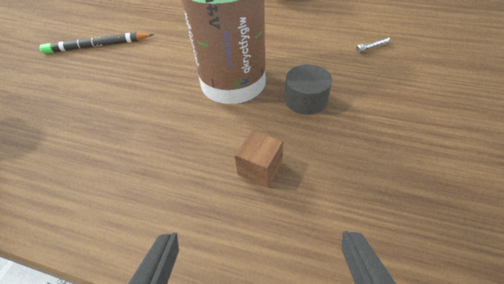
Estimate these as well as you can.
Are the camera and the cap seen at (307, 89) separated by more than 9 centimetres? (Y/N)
Y.
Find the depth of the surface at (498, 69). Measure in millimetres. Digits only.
261
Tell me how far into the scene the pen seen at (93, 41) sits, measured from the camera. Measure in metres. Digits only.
0.309
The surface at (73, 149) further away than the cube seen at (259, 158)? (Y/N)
Y.
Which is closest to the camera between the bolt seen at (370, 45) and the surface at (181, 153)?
surface at (181, 153)
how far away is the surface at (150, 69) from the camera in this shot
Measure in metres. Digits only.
0.286
